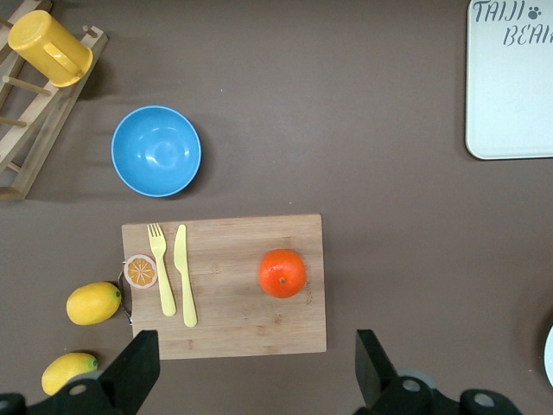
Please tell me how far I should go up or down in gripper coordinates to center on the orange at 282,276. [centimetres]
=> The TCP, moving up or down in the gripper's frame to center on the orange at 282,276, needs to go 6.3 centimetres down.
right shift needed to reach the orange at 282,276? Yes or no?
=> Yes
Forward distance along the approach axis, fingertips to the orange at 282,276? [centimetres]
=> In the pointing direction, the distance still to close between the jaws and the orange at 282,276 is 32.7 centimetres.
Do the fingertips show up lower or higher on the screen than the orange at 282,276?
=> The fingertips are lower in the 2D image.
